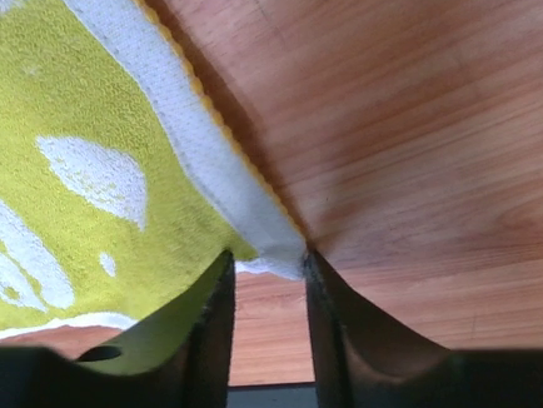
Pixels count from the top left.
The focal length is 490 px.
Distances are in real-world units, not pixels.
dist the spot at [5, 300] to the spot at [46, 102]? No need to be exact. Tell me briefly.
13 centimeters
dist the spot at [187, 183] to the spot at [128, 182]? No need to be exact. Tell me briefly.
2 centimeters
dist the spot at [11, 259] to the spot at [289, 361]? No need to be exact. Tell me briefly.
12 centimeters
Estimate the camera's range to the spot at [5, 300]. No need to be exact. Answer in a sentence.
The depth is 21 centimeters.
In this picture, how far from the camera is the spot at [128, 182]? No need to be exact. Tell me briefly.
Roughly 14 centimeters from the viewpoint.
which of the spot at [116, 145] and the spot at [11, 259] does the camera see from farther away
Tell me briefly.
Probably the spot at [11, 259].
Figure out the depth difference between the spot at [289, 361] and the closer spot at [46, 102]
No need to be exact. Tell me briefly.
Roughly 8 centimeters farther from the camera.
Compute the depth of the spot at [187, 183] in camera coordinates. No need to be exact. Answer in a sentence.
I'd estimate 13 centimeters.
